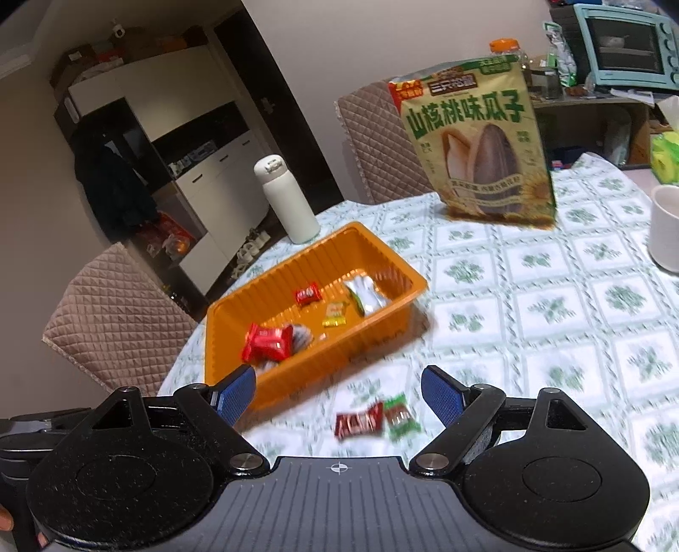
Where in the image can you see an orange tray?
[382, 249]

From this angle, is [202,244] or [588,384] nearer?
[588,384]

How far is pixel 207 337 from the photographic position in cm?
40.9

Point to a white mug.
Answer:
[666, 229]

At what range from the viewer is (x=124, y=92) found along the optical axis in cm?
153.8

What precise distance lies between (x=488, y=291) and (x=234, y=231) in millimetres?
2453

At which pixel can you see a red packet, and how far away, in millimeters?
(270, 342), 369 millimeters

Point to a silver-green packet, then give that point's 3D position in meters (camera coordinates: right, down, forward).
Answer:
(365, 293), at (0.034, 0.000, 0.404)

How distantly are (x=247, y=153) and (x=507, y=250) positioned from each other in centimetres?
285.5

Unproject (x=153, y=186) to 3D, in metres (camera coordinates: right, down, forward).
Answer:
(-1.400, -0.812, 2.006)

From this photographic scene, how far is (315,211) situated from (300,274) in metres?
2.353

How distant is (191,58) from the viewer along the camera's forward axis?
6.786ft

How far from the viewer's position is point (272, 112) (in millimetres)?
2785

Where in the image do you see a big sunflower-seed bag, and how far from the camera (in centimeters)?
(478, 140), 34.9 centimeters

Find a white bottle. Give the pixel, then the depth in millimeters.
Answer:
(289, 200), 589 millimeters

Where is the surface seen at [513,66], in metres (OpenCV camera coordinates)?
(0.194, -0.254, 0.246)

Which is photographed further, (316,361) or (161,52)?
(161,52)

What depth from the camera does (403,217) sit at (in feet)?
1.822

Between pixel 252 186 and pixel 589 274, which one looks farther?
pixel 252 186

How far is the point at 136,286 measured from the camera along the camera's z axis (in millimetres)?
903

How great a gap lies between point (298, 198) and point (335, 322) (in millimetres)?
297

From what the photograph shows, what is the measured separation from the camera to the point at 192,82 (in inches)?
83.05

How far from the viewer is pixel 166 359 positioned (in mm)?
963
